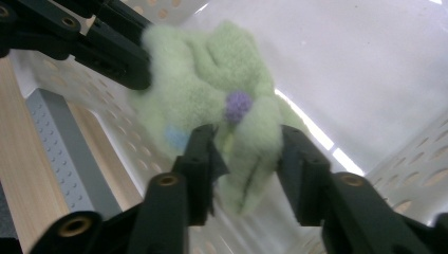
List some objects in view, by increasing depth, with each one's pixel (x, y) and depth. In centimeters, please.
- gray plastic brick: [82, 184]; 9.3 cm
- white plastic basket: [368, 80]; 15.4 cm

